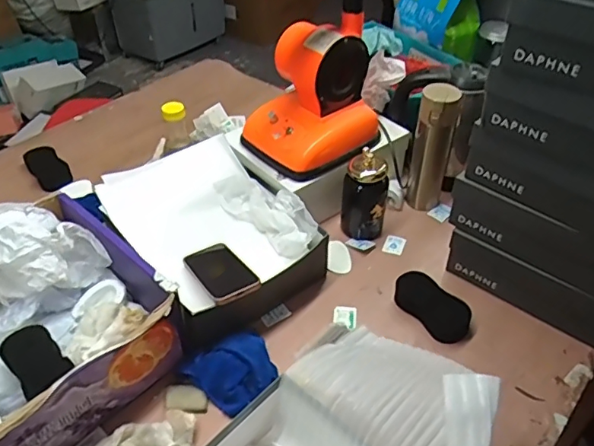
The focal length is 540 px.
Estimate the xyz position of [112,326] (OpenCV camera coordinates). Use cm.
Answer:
(-25.0, 14.0, 73.2)

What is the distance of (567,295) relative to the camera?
2.599 ft

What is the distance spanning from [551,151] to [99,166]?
3.037ft

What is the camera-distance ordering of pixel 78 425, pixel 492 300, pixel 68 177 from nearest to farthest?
pixel 78 425, pixel 492 300, pixel 68 177

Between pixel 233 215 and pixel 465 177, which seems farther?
pixel 233 215

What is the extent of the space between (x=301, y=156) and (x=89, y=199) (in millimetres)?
359

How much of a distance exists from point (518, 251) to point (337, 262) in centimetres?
29.1

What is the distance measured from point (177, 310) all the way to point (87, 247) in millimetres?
196

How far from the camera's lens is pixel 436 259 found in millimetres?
935

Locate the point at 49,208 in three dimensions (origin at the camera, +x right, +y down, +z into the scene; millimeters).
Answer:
(-390, -23, 854)

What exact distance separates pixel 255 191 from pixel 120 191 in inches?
8.93

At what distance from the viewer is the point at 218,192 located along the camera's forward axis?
0.935 metres

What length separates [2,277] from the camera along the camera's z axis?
0.738 metres

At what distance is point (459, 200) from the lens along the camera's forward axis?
835mm

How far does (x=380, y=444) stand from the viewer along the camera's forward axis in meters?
0.602

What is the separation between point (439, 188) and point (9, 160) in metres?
0.899

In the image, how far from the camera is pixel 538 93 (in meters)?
0.648

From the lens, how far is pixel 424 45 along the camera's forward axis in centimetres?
124.3

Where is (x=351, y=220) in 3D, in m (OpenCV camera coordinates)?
(0.097, -0.005, 0.962)

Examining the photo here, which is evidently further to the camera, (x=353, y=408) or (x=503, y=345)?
(x=503, y=345)

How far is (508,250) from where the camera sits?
0.818m

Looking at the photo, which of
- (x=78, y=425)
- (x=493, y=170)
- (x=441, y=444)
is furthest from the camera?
(x=493, y=170)

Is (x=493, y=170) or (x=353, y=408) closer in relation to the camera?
(x=353, y=408)
